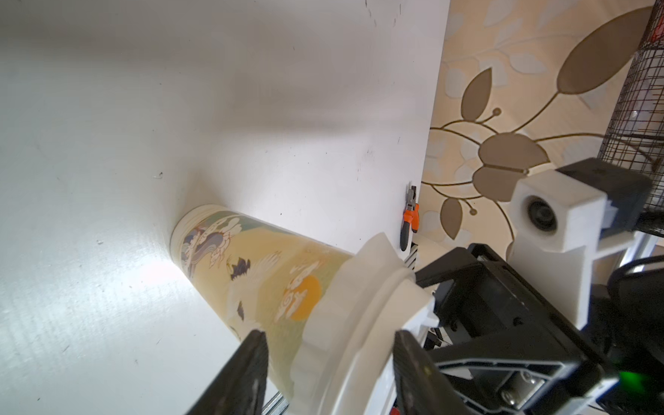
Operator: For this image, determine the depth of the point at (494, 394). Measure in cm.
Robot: 15.0 cm
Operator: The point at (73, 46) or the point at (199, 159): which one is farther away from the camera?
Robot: the point at (199, 159)
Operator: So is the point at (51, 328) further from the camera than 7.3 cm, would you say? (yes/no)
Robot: yes
